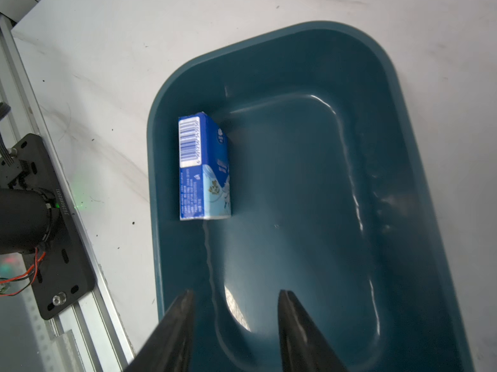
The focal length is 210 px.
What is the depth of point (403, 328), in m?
0.147
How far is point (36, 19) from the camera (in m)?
0.302
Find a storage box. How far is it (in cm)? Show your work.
Position in the image: (402, 175)
Edge pixels: (154, 254), (427, 187)
Size in the image = sqrt((427 - 154)^2 + (254 - 187)^2) = 281 px
Actual size ≈ 17.0 cm
Distance from the camera = focal length * actual size / size in the image = 210 * 17.0 / 281 = 12.7 cm
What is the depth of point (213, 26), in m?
0.231
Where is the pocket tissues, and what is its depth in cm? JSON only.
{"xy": [203, 168], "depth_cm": 15.6}
